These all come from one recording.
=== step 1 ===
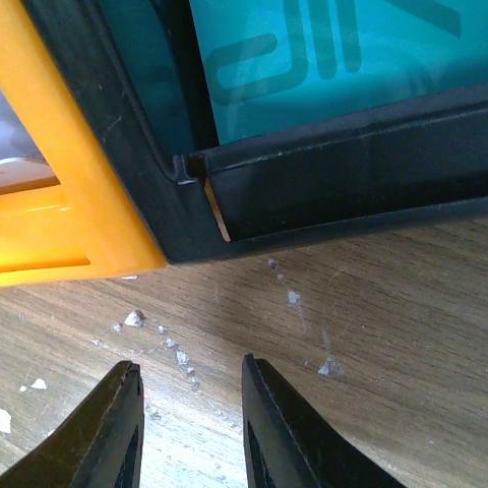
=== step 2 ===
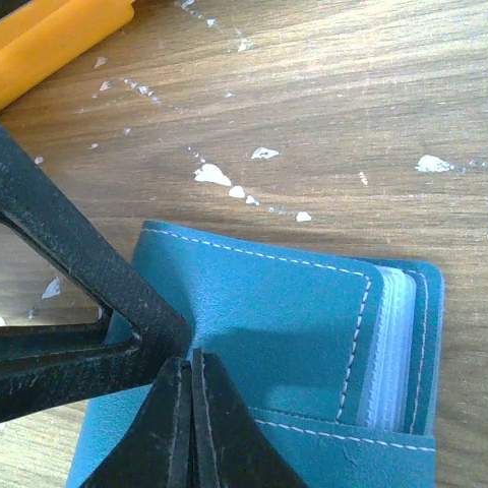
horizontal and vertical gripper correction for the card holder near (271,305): 19 mm to the right, 16 mm up
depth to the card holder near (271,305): 97 mm
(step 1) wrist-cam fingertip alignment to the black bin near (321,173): 23 mm to the right, 52 mm up
